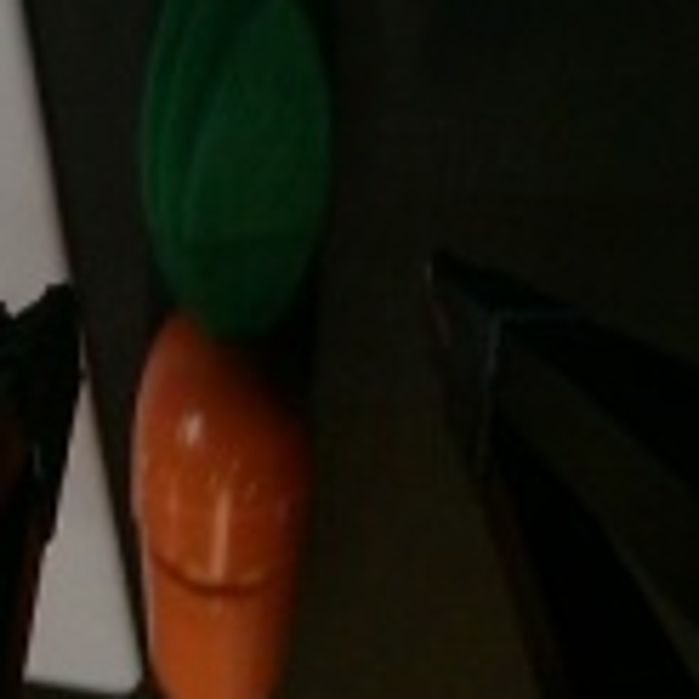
closer one (the point at (491,383), the point at (656,531)): The point at (656,531).
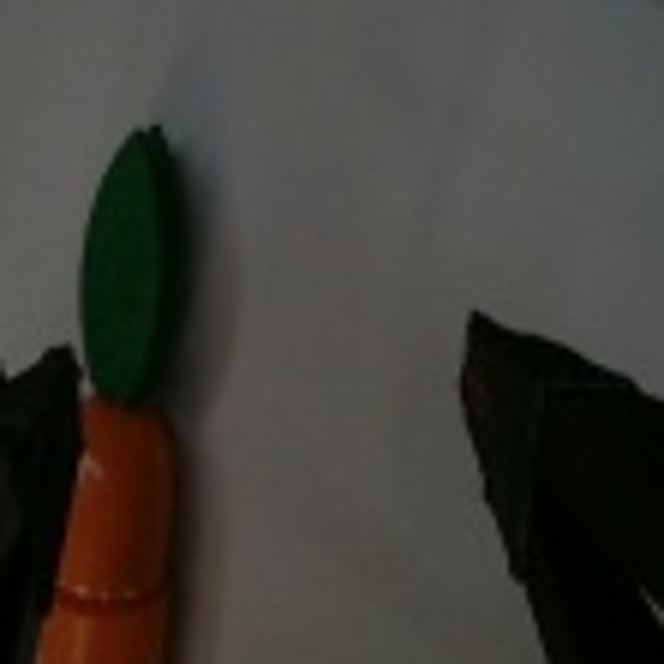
closer one (the point at (116,499), the point at (577,439)): The point at (577,439).
